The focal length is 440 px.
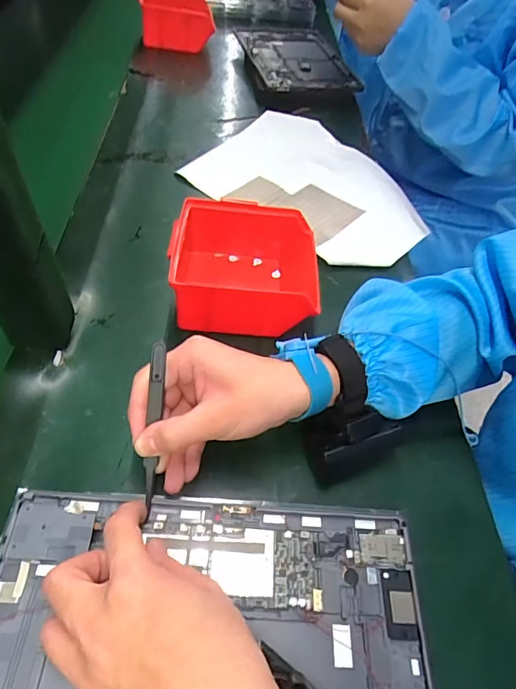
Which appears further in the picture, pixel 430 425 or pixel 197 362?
pixel 430 425

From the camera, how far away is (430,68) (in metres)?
0.667

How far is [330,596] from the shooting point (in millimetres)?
273

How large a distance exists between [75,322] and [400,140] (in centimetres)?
72.7

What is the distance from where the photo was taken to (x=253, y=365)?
0.299 m

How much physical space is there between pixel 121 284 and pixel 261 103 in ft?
1.469

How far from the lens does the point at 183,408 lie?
1.042ft

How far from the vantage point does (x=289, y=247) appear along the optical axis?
46.7 centimetres

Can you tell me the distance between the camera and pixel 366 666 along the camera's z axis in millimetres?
252

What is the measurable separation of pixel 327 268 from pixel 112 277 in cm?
22.8

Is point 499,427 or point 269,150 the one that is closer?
point 499,427

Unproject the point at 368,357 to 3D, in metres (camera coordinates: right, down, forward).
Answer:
(0.081, 0.009, 0.322)

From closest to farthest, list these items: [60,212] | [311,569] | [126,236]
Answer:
[311,569] → [126,236] → [60,212]

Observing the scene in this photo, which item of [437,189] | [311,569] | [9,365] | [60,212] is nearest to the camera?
[311,569]

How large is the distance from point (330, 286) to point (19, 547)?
363mm

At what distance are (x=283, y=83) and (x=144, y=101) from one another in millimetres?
237

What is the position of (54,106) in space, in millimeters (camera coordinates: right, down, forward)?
(-457, -535, 990)

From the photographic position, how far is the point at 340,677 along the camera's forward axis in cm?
25.1

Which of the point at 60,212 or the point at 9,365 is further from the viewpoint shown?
the point at 60,212

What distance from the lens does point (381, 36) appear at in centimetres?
69.5

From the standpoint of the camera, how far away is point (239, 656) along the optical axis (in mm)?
188

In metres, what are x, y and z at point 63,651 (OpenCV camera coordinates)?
(-0.093, 0.146, 0.210)

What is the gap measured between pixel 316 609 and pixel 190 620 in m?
0.103
